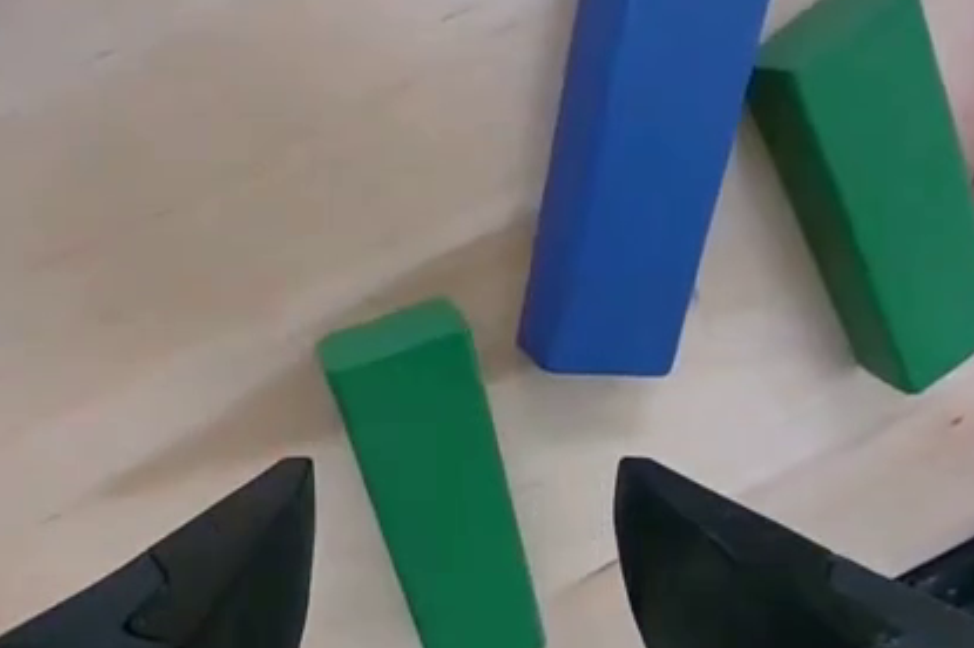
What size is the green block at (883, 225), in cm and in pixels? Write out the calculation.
Physical size ≈ 7.6 cm
Opposite edges: (820, 0), (929, 387)
Size in pixels = √((929 - 820)² + (387 - 0)²) = 402 px
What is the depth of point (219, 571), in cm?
7.0
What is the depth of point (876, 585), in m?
0.07
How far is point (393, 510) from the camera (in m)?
0.14
